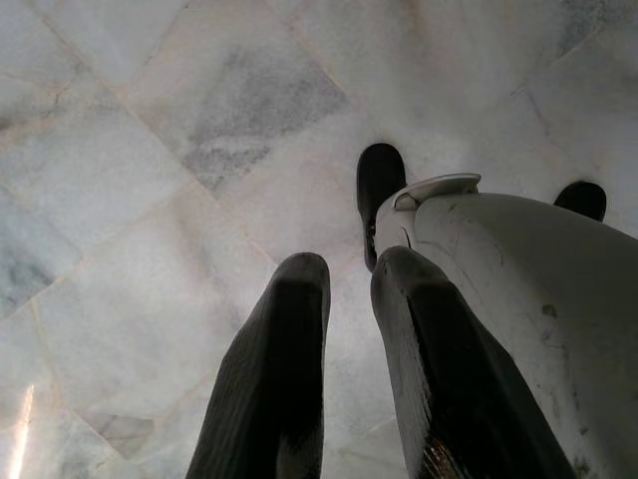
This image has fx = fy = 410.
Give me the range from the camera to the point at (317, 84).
around 60.0 cm

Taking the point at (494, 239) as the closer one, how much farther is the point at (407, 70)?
around 43.7 cm

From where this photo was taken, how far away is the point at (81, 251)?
around 67.9 cm

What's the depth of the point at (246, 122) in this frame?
around 61.8 cm

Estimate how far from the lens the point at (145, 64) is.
around 61.1 cm

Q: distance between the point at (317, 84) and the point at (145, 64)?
around 26.4 cm

